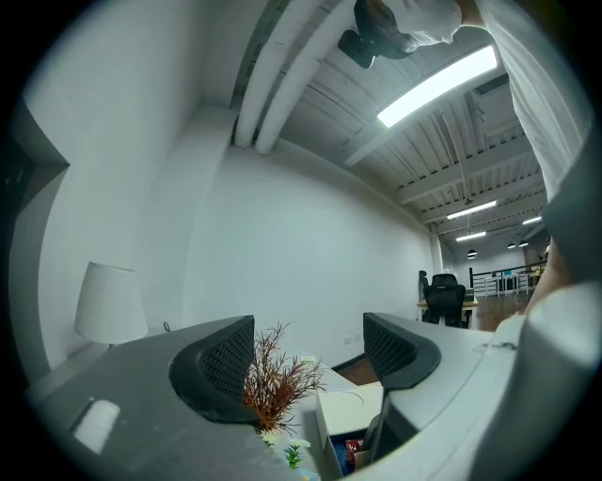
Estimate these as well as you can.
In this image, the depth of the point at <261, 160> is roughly 4 ft.
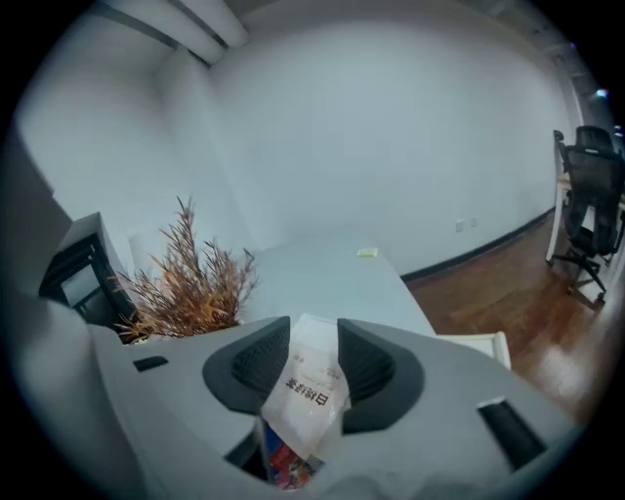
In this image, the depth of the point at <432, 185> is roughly 3 ft.
